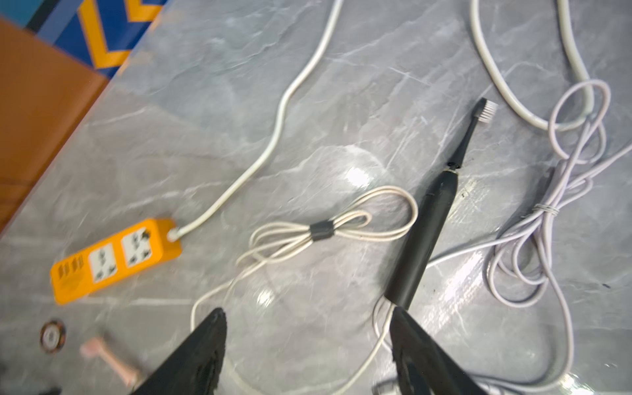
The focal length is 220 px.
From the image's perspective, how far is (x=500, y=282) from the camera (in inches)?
8.80

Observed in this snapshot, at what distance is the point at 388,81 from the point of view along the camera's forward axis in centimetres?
25.9

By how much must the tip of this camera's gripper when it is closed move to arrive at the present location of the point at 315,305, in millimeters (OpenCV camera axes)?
(7, 68, 155)

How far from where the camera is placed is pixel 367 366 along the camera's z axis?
0.24 meters

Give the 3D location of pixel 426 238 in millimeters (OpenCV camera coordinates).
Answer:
(116, 41, 219)

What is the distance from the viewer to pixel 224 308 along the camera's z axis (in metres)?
0.27

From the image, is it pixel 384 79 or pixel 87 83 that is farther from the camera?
pixel 87 83

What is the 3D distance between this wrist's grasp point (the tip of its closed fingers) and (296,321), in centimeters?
17.9

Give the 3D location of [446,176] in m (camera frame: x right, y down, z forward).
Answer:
(0.139, -0.016, 0.224)

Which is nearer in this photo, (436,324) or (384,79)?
(436,324)

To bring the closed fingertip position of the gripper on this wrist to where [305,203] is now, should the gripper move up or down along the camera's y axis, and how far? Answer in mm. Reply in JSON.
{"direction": "up", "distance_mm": 40}

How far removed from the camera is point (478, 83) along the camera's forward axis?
0.796 ft

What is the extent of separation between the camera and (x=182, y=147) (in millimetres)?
296

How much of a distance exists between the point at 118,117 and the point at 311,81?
282 millimetres

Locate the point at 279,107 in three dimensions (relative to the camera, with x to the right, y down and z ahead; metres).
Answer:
(-0.036, -0.099, 0.272)

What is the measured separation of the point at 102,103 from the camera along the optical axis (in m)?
0.33

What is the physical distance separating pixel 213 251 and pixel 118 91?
268mm

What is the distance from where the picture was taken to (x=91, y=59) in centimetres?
32.1

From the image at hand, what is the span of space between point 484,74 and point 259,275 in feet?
1.08

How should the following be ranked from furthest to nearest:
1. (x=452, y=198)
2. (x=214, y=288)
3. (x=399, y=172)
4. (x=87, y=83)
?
1. (x=87, y=83)
2. (x=214, y=288)
3. (x=399, y=172)
4. (x=452, y=198)

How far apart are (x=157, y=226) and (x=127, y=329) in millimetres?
143

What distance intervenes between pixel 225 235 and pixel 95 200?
20.5 centimetres

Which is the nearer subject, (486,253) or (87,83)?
(486,253)

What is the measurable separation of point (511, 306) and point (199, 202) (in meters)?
0.36

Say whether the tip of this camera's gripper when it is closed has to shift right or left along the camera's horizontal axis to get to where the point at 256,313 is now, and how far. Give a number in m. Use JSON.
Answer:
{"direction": "left", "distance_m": 0.062}

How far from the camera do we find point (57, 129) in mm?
339

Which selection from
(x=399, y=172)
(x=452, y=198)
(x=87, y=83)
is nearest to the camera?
(x=452, y=198)
